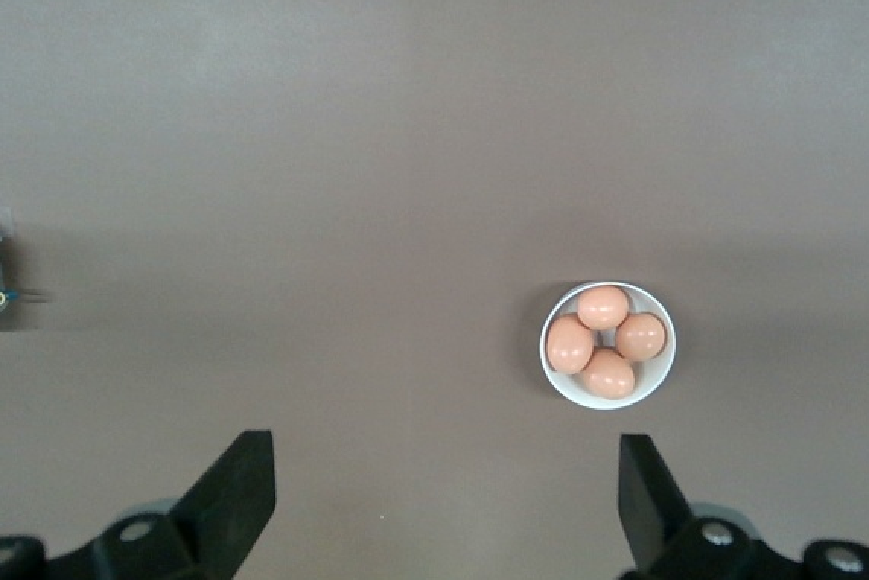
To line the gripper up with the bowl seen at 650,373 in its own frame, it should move 158 millimeters right and 110 millimeters down.
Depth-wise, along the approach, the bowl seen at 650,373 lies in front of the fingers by 354 millimeters.
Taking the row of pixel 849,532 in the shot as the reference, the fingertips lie above it.
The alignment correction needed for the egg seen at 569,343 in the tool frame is 84 millimeters right and 78 millimeters down.
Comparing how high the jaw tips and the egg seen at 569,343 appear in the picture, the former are lower.
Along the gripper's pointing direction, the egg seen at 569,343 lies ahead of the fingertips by 346 millimeters.
